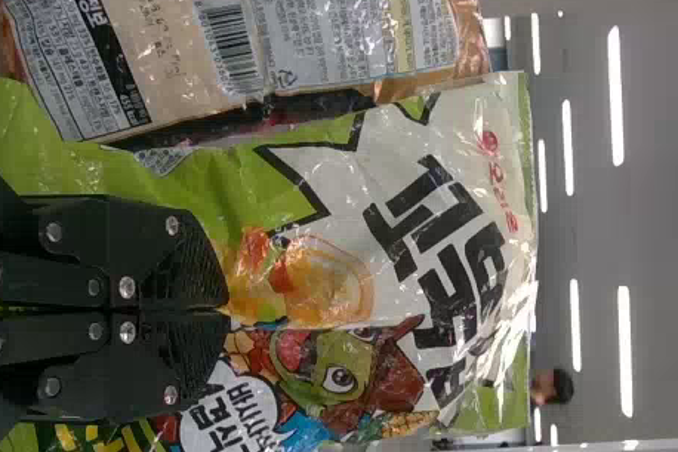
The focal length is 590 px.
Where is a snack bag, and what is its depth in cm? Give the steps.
Position in the image: (129, 43)
Endpoints: (2, 47), (484, 47)
Span in the image = 484 − 2 = 482 px
Physical span ≈ 19.0 cm
Distance = focal length × physical span / span in the image = 590 × 19.0 / 482 = 23.3 cm
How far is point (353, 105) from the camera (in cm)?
25.4
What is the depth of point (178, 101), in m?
0.231
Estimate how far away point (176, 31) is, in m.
0.223
